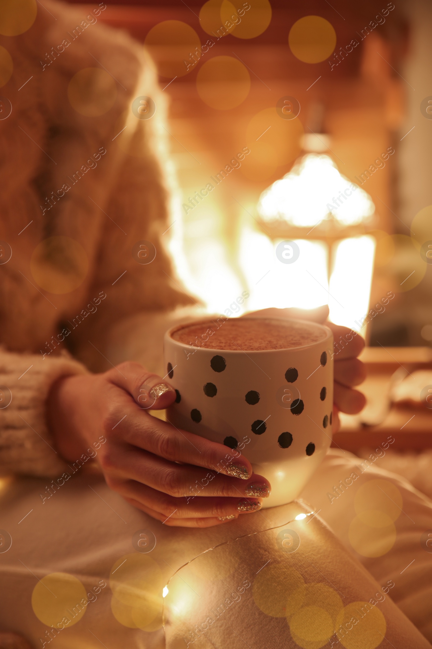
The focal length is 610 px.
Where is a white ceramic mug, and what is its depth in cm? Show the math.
Position in the image: (258, 404)
Edge pixels: (164, 351), (330, 443)
Size in the image = sqrt((330 - 164)**2 + (443 - 351)**2) = 190 px
Physical size ~ 10.8 cm
Distance = focal length * physical size / size in the image = 610 * 10.8 / 190 = 34.7 cm
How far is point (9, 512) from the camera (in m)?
0.442
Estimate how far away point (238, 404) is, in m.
0.340
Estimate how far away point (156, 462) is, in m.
0.366
